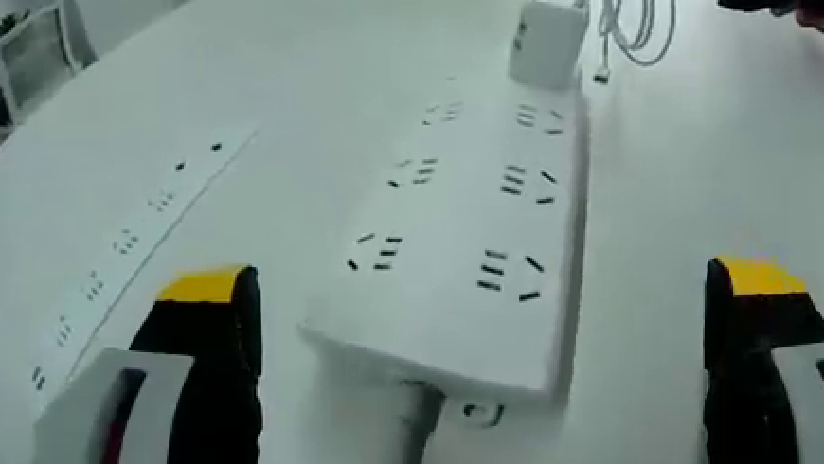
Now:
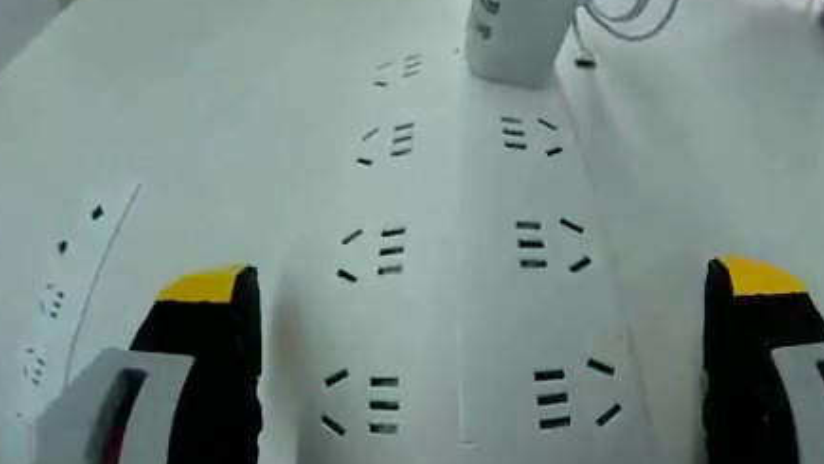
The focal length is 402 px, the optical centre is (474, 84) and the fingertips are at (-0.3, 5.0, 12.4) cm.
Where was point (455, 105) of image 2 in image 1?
[495, 113]
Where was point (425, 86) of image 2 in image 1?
[476, 99]
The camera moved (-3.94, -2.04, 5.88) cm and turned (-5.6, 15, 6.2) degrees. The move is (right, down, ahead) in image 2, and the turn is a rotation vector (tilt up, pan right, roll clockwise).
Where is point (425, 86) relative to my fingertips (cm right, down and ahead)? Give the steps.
Same point in image 1: (476, 99)
Lens distortion: small
Corrected for the turn = (476, 99) rotated by (5.6, -15, -6.2) degrees = (368, 65)
Parallax in x = 368 - 425 = -57 px
Pixels from centre = 368 - 474 = -106 px
Depth = (focal length · move right - pixels from centre · move ahead) / parallax = (402 · (-3.94) - (-106) · 5.88) / (-57) = (-1583.88 - (-623.28)) / (-57) = -960.6 / (-57) = 16.9 cm
Right of the camera = (x - centre x) · depth / focal length = (425 - 474) · 16.9 / 402 = -2.1 cm
Down from the camera = (y - centre y) · depth / focal length = (86 - 84) · 16.9 / 402 = 0.1 cm
Offset = (right, down, depth) - fingertips = (-2.1, 0.1, 16.9) - (-0.3, 5.0, 12.4) = (-1.8, -4.9, 4.5) cm
Between the fingers? no
